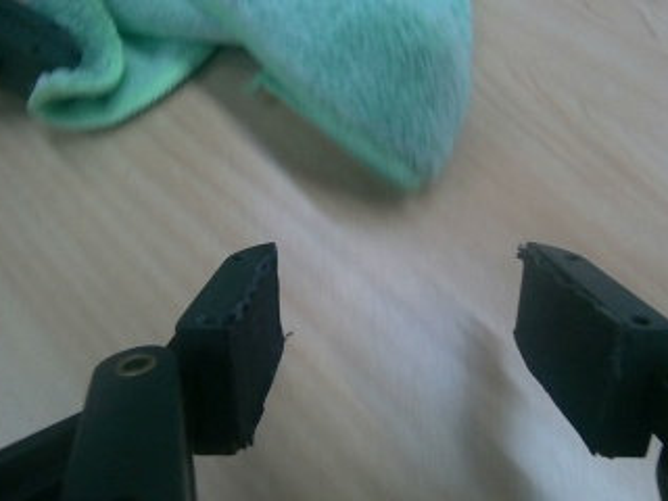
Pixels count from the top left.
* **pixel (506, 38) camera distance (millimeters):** 175
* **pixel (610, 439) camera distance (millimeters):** 70
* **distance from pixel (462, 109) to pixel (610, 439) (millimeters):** 105
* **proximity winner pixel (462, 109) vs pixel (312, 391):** pixel (312, 391)
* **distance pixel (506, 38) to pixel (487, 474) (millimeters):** 157
